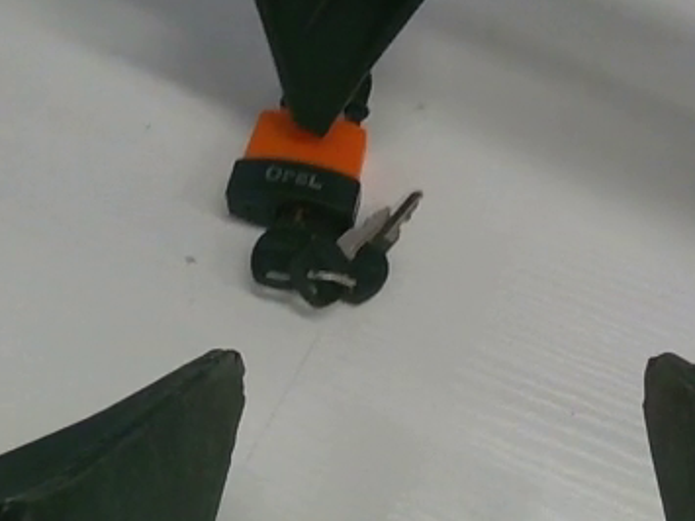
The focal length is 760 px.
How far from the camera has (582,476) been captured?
9.67 inches

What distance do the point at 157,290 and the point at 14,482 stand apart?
0.644 feet

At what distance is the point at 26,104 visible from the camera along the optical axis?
1.054 ft

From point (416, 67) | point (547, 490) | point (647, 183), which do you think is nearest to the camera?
point (547, 490)

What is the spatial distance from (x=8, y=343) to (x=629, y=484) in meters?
0.216

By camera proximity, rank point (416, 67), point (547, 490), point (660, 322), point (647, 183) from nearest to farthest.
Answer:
1. point (547, 490)
2. point (660, 322)
3. point (647, 183)
4. point (416, 67)

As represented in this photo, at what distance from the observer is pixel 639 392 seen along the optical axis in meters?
0.257

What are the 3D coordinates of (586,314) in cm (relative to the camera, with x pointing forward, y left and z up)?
(27.2, -8.8, -2.0)

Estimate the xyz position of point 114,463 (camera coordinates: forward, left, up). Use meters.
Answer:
(0.101, 0.029, -0.026)

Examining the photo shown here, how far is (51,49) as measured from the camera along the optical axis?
1.094 feet

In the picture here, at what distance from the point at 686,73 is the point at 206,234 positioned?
0.706ft

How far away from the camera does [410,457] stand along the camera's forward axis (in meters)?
0.252

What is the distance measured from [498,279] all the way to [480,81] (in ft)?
0.304

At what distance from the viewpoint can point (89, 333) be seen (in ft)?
0.907

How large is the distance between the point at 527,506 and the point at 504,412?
0.032 meters

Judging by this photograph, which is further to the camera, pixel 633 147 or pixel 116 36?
pixel 116 36

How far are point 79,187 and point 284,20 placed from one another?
11.0 centimetres

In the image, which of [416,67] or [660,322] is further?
[416,67]

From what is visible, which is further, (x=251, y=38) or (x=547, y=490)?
(x=251, y=38)

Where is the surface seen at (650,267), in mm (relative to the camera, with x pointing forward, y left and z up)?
(279, -116, -3)

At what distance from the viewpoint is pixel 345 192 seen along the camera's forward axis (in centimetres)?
27.5

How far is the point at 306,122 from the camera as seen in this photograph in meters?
0.271

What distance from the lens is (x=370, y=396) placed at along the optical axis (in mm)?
262
